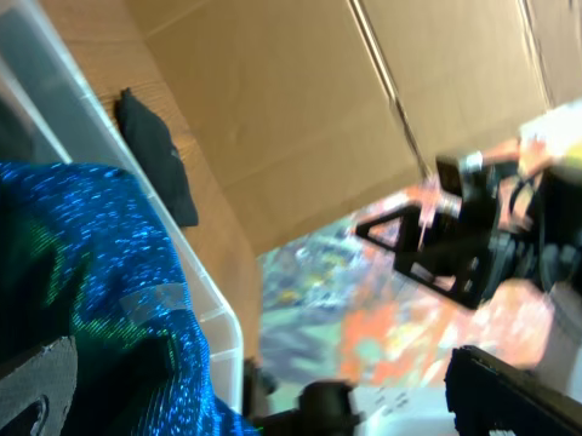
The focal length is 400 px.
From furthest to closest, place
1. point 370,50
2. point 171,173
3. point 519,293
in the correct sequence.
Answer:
point 519,293, point 370,50, point 171,173

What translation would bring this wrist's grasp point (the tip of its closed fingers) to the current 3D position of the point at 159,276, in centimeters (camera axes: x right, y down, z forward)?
(-4.8, -0.9, 6.9)

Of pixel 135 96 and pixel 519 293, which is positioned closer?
pixel 135 96

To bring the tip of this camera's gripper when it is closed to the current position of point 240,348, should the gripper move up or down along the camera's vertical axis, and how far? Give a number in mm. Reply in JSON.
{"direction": "down", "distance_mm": 77}

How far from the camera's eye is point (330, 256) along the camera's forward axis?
42.06 inches

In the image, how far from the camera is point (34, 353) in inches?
3.00

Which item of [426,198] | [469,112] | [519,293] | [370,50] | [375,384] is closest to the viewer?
[370,50]

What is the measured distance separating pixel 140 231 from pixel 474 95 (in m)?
0.958

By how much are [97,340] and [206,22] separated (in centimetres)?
83.5

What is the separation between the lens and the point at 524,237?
0.397m

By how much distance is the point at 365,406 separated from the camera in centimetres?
52.5

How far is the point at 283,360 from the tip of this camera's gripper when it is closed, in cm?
115.2

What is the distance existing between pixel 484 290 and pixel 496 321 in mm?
958

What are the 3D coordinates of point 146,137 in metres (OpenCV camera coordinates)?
(-0.223, -0.124, 0.590)

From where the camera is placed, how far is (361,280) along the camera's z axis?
1.099 m

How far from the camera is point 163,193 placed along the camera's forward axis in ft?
1.843

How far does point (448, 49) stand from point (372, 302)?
66.6 cm

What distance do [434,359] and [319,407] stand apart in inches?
31.70

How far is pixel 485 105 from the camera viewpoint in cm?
95.0

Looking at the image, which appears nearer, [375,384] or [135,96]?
[135,96]

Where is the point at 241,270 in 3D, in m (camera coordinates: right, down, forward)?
(-0.111, 0.118, 0.879)

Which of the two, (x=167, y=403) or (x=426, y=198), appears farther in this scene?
(x=426, y=198)

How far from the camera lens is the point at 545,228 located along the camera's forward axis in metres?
0.392

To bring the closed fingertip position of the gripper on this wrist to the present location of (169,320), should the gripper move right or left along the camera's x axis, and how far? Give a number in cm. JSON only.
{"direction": "left", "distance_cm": 4.1}

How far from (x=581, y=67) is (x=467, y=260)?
2.935ft

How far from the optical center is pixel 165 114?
0.780m

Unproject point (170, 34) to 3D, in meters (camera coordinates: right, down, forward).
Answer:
(-0.261, -0.397, 0.832)
